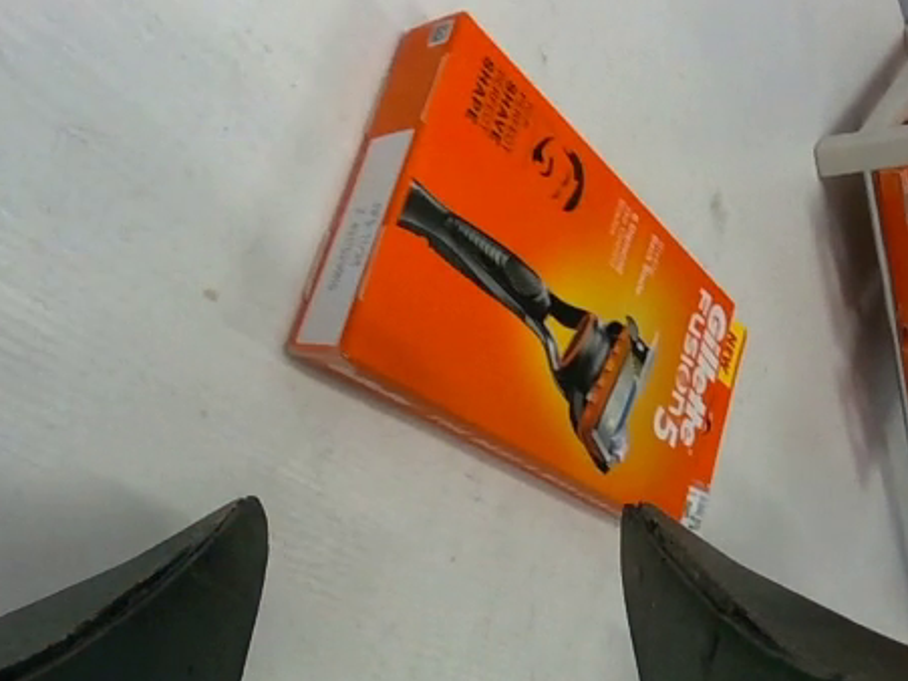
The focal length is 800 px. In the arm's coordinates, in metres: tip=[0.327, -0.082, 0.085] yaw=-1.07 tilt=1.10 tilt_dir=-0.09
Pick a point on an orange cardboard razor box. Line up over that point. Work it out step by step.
Orange cardboard razor box: at (498, 289)
Where the gripper would land: (245, 480)
Error right in the picture ≈ 0.063 m
Error up in the picture ≈ 0.051 m
Picture right, in the arm's axes = (cos(yaw), sin(yaw)) = (cos(-1.07), sin(-1.07)) = (0.480, -0.877)
Picture up, in the arm's axes = (-sin(yaw), cos(yaw)) = (0.877, 0.480)
Move = error right × picture right + error up × picture up = 0.063 × (0.480, -0.877) + 0.051 × (0.877, 0.480) = (0.075, -0.031) m
Target = tip + move = (0.327, -0.082) + (0.075, -0.031) = (0.402, -0.113) m
Length of the move = √(0.075² + (-0.031)²) = 0.081 m
Lined up before moving (within 0.02 m)? 0.081 ≥ 0.02, so no
